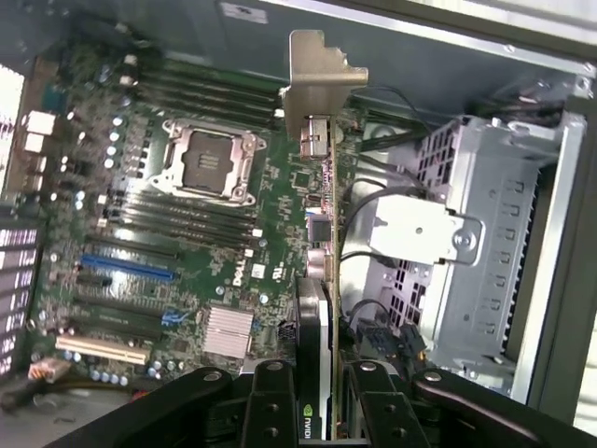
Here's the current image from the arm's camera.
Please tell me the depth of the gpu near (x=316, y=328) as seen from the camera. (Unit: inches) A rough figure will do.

It's about 5 in away.

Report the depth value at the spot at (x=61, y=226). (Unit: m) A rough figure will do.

0.36 m or so.

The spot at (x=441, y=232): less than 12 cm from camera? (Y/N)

N

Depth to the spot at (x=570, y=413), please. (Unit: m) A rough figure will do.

About 0.22 m.

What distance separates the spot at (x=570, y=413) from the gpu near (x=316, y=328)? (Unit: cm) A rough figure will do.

Estimated: 20 cm.

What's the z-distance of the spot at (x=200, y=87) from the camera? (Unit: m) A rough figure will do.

Looks like 0.36 m.

